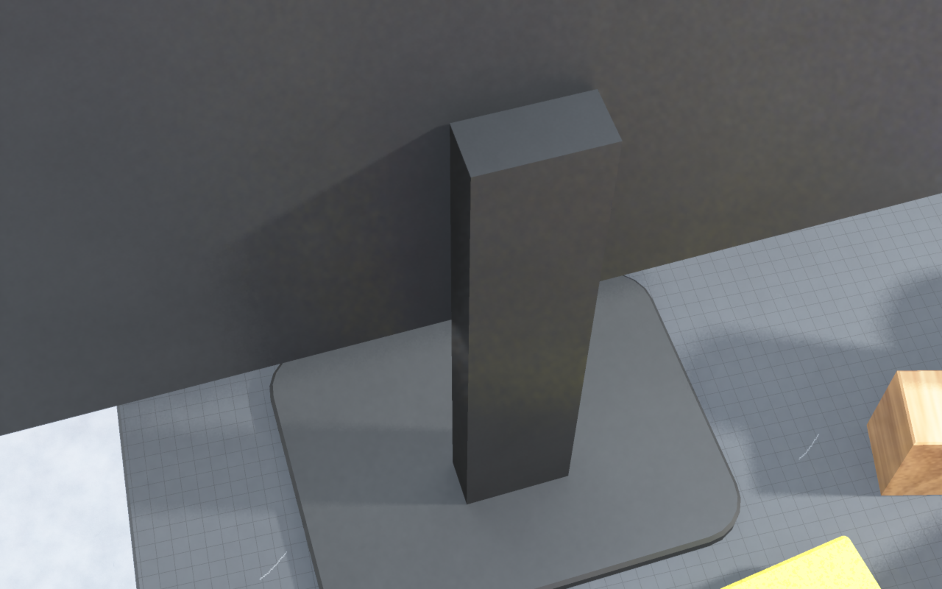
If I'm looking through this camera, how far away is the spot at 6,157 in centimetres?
around 41.5 centimeters
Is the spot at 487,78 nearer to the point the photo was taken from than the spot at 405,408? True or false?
true
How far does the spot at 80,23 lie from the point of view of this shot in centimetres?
around 38.0 centimeters
